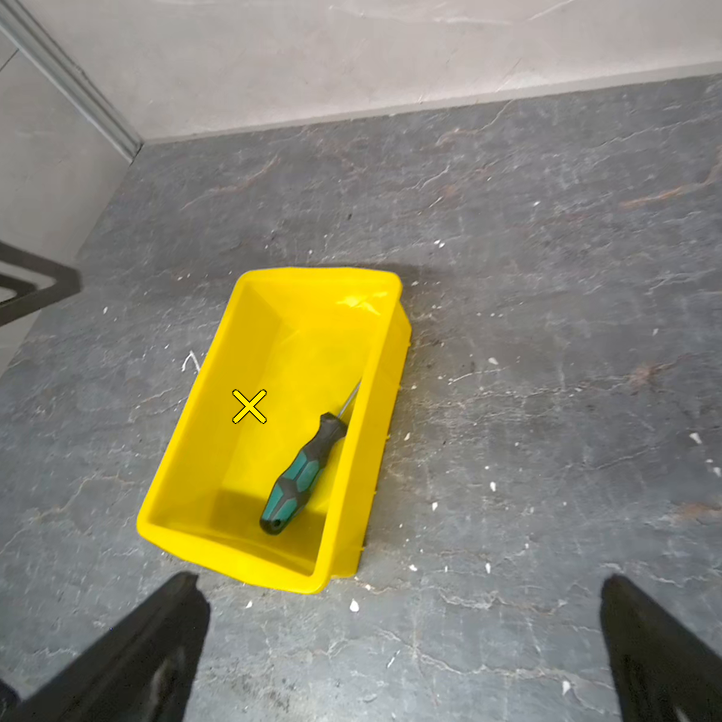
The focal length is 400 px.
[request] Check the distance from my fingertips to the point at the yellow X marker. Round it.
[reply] About 37 centimeters.
